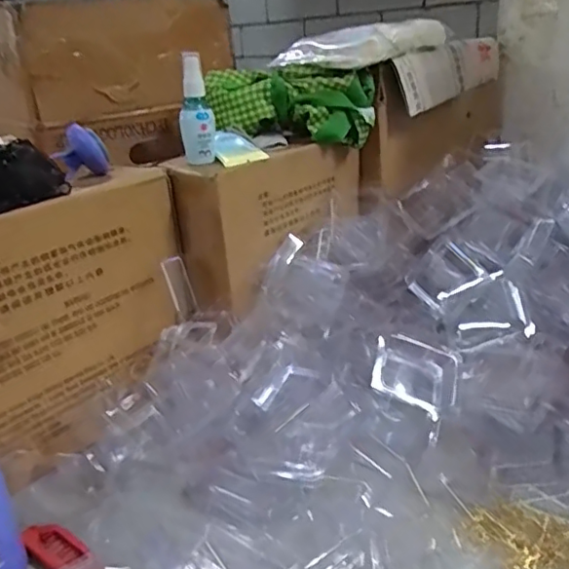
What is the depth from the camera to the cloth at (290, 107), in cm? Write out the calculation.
Opposite edges: (206, 99), (374, 108)
True size parallel to the image plane ~ 21.8 cm
Size in the image = sqrt((374 - 206)**2 + (108 - 99)**2) = 168 px
Focal length ~ 590 px
Depth = focal length * true size / size in the image = 590 * 21.8 / 168 = 76.6 cm
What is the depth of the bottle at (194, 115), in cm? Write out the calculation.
Opposite edges: (197, 52), (197, 165)
True size parallel to the image plane ~ 12.8 cm
Size in the image = 165 - 52 = 113 px
Depth = focal length * true size / size in the image = 590 * 12.8 / 113 = 66.8 cm
